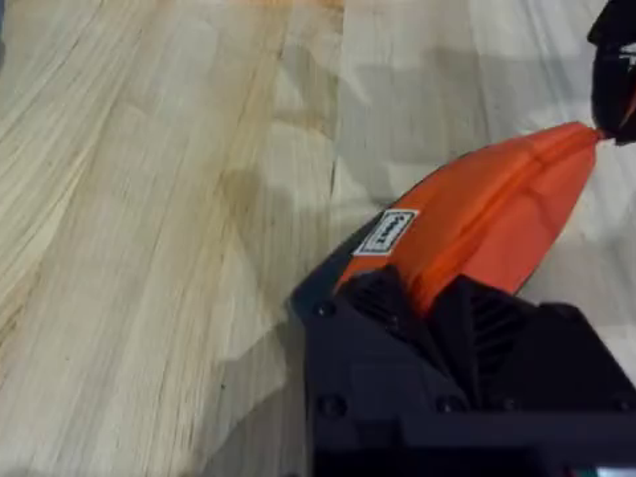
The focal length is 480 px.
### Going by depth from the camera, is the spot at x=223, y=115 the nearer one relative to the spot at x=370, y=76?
yep

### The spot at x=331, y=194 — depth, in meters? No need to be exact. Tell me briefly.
The depth is 0.30 meters.

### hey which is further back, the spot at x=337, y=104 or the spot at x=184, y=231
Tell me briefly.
The spot at x=337, y=104 is more distant.

